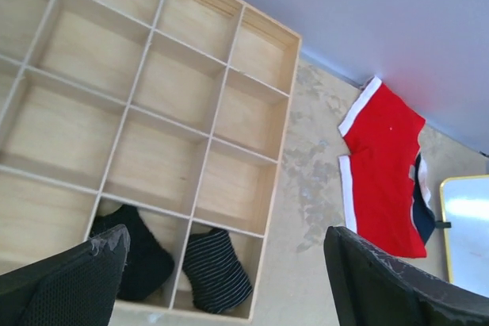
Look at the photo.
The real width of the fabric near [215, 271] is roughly 7 centimetres.
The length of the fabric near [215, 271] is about 10 centimetres.
